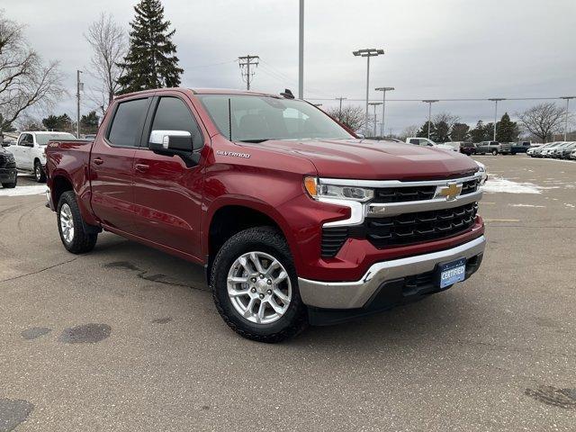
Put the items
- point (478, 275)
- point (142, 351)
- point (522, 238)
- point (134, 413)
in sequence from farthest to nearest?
point (522, 238) > point (478, 275) > point (142, 351) > point (134, 413)

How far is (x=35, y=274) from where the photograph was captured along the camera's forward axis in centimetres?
529

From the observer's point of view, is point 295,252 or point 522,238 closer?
point 295,252

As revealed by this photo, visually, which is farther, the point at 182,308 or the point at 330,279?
the point at 182,308

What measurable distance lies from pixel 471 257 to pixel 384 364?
1.08 meters

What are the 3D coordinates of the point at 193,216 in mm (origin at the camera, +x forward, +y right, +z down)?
(3896, -768, 4)

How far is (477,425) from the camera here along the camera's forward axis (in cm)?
256

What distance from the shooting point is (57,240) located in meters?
7.02

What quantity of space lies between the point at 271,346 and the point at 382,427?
115cm

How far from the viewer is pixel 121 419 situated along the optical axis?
103 inches

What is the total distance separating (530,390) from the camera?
9.54ft

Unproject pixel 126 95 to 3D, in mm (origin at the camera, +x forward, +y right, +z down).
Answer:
(5332, -1789, -1330)

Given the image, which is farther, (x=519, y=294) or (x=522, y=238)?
(x=522, y=238)

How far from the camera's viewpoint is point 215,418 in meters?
2.63

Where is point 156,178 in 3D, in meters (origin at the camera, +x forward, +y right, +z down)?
(4.25, -1.16, -0.33)

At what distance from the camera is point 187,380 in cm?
304

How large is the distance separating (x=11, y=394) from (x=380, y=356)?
2.34 m

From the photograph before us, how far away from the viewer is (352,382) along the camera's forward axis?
9.88 feet

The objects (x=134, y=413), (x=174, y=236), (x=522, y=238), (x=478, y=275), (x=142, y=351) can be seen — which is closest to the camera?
(x=134, y=413)

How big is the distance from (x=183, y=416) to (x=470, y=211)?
255cm

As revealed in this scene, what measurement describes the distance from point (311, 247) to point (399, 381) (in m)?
1.01

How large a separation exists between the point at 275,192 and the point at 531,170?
25398 millimetres

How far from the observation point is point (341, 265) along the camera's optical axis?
2957 millimetres
